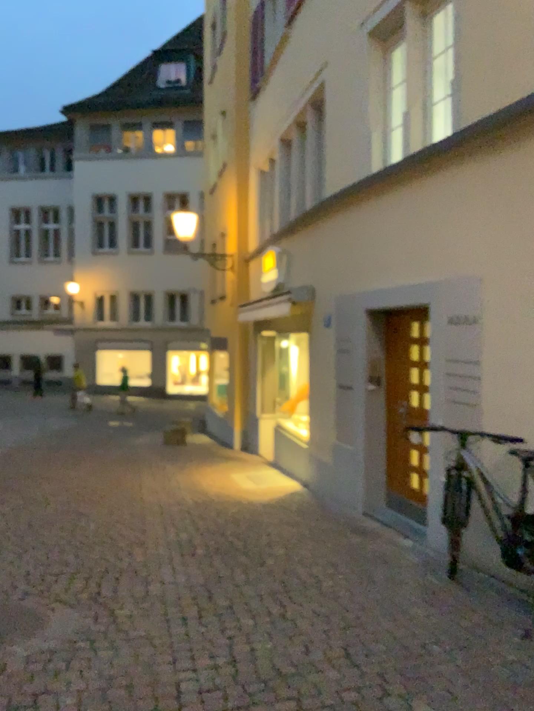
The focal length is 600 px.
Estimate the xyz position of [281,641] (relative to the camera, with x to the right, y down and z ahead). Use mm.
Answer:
(81, 1583, 3213)

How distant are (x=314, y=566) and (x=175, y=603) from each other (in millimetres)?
1143

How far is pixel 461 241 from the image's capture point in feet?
14.9

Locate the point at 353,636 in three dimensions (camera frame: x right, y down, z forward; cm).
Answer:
(48, 158, 326)

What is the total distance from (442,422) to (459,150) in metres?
2.13

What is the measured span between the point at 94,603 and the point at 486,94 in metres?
4.34

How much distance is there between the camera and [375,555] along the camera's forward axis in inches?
184

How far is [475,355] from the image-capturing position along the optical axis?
444 cm

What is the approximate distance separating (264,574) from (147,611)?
957mm

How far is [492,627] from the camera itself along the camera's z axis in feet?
10.9

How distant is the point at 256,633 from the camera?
10.9ft

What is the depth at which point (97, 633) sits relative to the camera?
328 centimetres

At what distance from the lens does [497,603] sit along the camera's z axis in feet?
12.0

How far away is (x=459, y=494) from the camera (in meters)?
4.09

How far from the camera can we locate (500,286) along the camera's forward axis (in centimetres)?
414

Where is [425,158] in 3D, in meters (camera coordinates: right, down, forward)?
(1.33, -1.58, 4.97)
